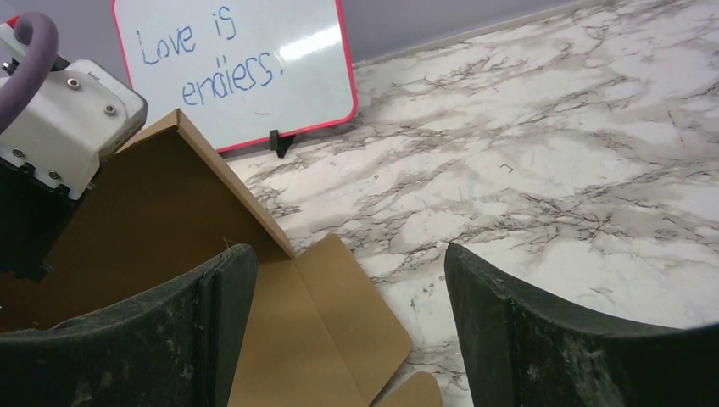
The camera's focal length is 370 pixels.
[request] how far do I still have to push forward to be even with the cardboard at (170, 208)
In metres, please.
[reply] 0.141 metres.
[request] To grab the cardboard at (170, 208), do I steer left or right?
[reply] Left.
